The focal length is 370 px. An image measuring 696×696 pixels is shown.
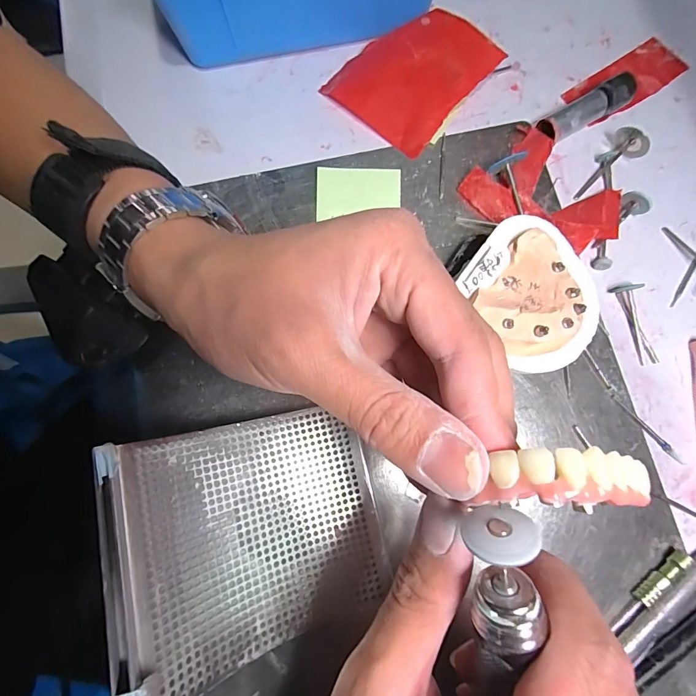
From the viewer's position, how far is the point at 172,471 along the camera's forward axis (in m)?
0.16

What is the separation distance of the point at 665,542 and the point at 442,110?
0.27 meters

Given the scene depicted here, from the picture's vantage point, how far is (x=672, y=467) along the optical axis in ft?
0.65

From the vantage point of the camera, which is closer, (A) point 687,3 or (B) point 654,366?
(B) point 654,366

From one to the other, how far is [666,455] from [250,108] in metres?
0.32

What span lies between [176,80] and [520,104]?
22.5cm

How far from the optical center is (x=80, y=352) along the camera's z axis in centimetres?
17.1

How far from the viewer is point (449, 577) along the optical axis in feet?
0.35

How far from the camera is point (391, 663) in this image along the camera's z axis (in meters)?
0.11

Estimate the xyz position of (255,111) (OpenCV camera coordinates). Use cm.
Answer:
(-6.0, -15.2, 24.0)

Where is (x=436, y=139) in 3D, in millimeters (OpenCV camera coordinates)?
(55, -130, 232)

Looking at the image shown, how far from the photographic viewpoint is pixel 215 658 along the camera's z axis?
14.8 centimetres

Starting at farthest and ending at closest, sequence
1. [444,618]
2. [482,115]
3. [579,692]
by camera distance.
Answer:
[482,115]
[444,618]
[579,692]

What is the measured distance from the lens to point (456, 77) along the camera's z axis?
22.3 centimetres

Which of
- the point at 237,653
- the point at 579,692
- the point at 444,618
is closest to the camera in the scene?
the point at 579,692

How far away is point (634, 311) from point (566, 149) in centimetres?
11.0

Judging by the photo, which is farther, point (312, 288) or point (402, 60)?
point (402, 60)

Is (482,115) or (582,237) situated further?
(482,115)

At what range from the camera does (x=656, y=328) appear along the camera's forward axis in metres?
0.21

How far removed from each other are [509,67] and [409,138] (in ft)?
0.28

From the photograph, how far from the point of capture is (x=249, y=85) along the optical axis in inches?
9.51

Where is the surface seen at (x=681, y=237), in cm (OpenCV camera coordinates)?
(19.9, -6.6, 22.2)

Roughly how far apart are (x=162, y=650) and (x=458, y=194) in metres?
0.26
